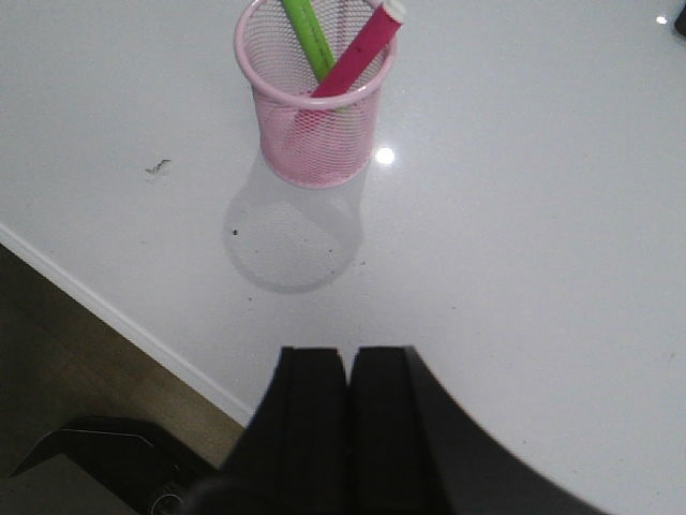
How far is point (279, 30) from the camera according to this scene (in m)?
0.316

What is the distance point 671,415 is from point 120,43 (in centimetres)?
45.8

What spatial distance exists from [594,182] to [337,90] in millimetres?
197

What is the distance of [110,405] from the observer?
101.3 centimetres

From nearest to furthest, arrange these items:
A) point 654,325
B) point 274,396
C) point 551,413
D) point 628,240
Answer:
point 274,396 < point 551,413 < point 654,325 < point 628,240

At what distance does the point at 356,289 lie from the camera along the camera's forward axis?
0.341 meters

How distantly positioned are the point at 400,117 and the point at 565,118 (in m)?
0.123

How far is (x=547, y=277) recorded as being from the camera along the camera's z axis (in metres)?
0.347

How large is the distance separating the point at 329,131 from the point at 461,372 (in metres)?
0.165

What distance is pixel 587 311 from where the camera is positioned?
1.113 ft

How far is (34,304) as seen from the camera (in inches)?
42.78

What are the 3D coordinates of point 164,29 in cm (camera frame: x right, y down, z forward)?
(-13.8, -17.0, 41.9)

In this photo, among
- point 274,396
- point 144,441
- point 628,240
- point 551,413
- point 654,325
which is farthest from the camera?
point 144,441

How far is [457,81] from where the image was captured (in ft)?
1.335

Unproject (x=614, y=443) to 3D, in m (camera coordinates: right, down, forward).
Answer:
(0.159, 0.115, 0.309)

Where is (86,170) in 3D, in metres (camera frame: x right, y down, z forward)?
(-0.176, -0.052, 0.369)

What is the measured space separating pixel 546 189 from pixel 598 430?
0.524ft

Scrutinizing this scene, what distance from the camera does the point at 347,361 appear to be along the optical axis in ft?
1.061

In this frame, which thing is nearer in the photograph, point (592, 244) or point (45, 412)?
point (592, 244)

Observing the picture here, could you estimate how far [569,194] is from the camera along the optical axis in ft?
1.218

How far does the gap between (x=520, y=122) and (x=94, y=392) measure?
948 mm

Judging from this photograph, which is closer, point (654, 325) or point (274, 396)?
point (274, 396)
